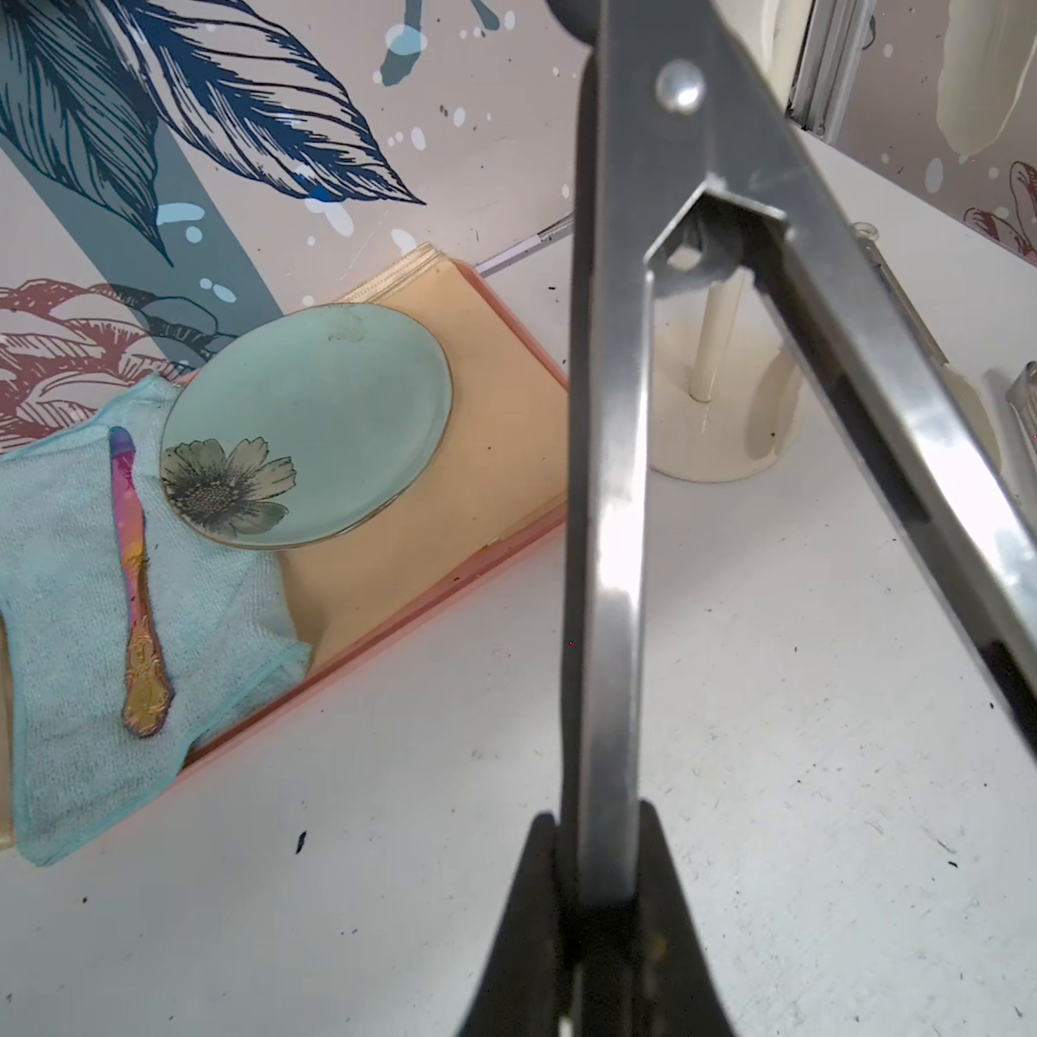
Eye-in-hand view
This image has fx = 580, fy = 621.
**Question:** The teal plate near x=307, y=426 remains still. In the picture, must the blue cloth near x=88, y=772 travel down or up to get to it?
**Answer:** up

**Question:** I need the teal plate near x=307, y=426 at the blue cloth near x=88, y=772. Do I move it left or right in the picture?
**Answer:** left

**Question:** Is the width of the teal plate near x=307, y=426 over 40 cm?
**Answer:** nope

